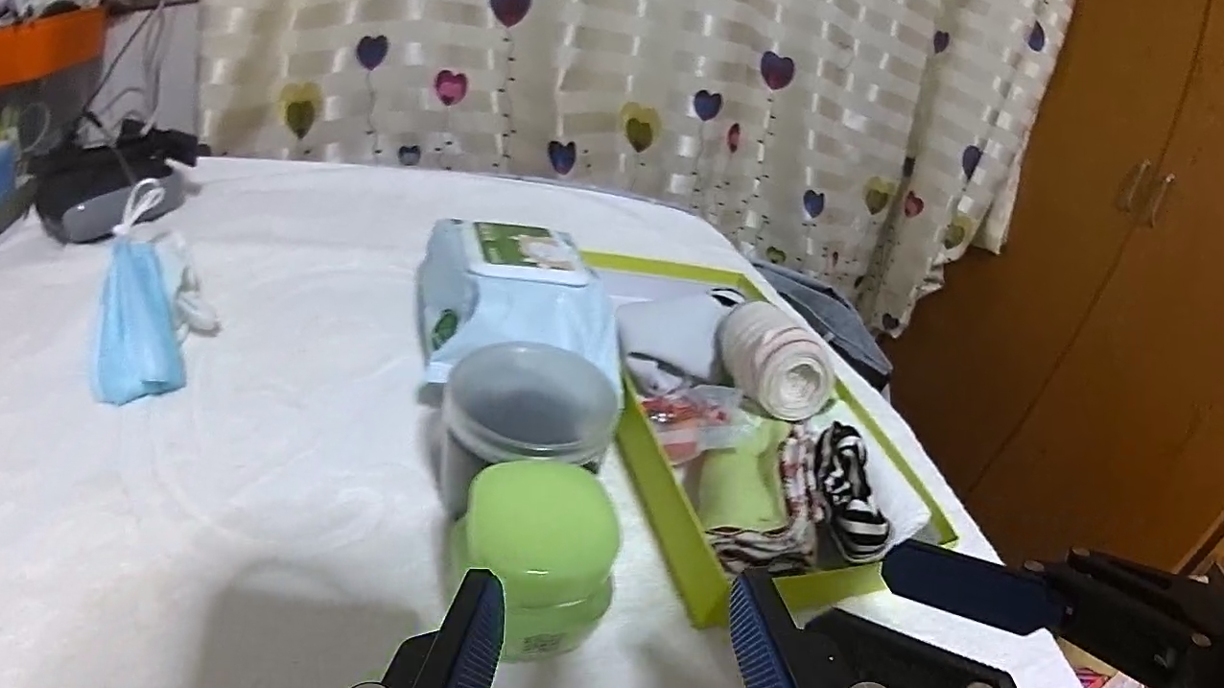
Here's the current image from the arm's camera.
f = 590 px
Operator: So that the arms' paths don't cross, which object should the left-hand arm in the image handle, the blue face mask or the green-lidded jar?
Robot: the blue face mask
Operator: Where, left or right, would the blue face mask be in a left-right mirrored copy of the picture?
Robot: right
